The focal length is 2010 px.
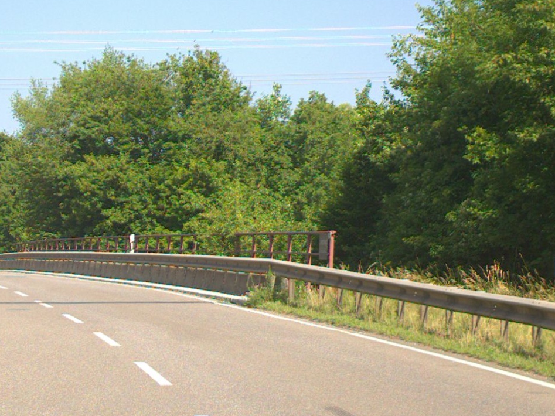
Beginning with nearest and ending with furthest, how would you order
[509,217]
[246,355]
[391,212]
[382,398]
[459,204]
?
[382,398], [246,355], [509,217], [459,204], [391,212]

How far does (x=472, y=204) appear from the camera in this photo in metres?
38.1

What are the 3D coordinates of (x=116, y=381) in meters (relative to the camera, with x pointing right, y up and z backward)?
(-1.48, -1.58, -18.38)

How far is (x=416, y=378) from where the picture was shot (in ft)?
62.8

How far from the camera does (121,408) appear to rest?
624 inches

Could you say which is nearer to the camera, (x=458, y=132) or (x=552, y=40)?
(x=552, y=40)

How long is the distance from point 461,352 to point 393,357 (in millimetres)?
1211

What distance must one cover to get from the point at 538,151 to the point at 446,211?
13.9 feet

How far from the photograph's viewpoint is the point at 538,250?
37.6m

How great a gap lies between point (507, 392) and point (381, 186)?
2697 centimetres

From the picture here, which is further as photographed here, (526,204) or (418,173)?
(418,173)

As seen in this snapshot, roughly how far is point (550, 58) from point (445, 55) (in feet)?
20.9

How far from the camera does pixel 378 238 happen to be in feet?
147

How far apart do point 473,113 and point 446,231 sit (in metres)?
2.46

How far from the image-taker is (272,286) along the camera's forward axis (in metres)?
36.8

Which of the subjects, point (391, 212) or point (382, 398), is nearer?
point (382, 398)

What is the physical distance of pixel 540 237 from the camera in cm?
3608

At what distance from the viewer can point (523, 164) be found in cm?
3524

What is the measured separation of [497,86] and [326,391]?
2030 centimetres

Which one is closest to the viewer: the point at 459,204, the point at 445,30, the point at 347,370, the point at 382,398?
the point at 382,398

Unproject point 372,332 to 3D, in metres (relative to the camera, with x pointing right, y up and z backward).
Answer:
(1.28, -1.67, -27.18)

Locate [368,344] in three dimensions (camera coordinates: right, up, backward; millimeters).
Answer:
(1104, -1651, -24503)

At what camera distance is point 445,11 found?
41343 millimetres
